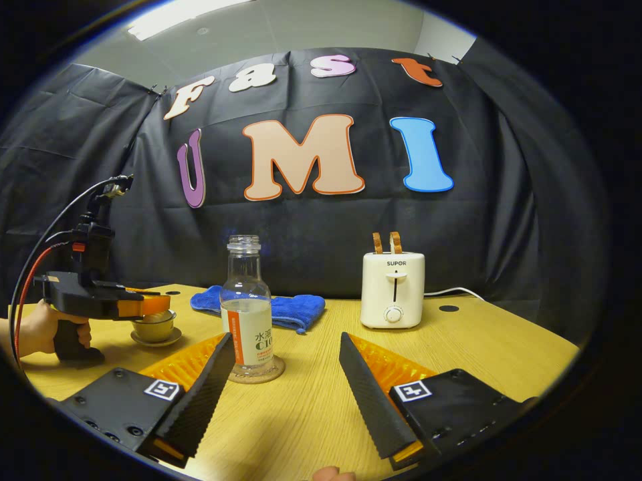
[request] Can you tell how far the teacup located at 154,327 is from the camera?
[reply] Around 23.0 centimetres.
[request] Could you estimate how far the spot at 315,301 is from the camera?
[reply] Around 52.6 centimetres.
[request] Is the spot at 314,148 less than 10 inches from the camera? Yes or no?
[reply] No.
